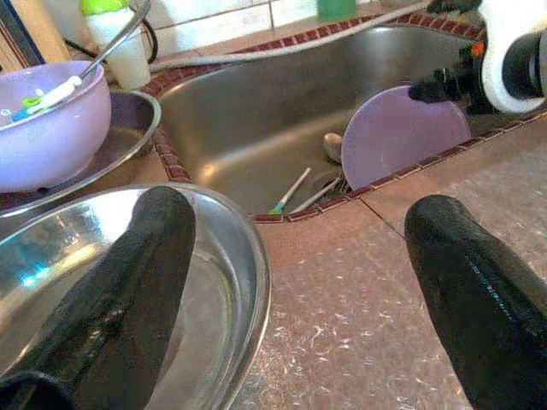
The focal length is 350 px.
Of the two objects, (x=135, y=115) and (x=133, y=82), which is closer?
(x=135, y=115)

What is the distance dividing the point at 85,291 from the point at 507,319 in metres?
0.08

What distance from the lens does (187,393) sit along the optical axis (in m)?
0.14

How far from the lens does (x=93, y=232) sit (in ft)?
0.63

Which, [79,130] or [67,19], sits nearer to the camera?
[79,130]

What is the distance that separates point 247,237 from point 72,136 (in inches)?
5.94

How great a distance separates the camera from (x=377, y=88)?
22.08 inches

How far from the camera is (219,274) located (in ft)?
0.57

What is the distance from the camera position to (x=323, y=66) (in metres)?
0.51

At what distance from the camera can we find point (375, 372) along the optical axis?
5.36 inches

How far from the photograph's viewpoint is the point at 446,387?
12.9 centimetres

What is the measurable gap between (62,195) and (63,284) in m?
0.05

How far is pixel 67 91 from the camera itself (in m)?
0.22

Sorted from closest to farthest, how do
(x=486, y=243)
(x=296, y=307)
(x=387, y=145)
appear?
1. (x=486, y=243)
2. (x=296, y=307)
3. (x=387, y=145)

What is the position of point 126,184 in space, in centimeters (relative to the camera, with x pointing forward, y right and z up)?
(24.7, -10.7, 1.5)

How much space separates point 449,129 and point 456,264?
0.31 meters

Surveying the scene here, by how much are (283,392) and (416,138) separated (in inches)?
12.51

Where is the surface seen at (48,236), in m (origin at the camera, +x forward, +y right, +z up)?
(0.186, -0.123, -0.017)

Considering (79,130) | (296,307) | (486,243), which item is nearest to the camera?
(486,243)

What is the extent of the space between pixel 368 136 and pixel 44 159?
318mm

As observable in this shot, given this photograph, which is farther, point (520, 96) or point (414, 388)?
point (520, 96)

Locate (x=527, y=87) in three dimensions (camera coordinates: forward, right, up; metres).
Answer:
(0.230, 0.170, 0.079)

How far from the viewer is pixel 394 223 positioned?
0.19 metres
